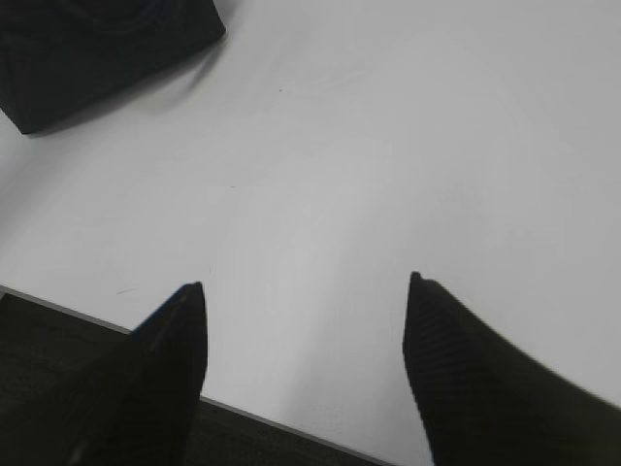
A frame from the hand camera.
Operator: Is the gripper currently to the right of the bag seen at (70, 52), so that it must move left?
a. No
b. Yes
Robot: b
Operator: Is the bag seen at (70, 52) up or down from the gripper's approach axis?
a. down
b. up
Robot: b
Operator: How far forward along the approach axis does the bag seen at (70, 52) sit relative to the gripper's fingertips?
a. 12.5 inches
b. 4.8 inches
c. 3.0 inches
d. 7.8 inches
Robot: a
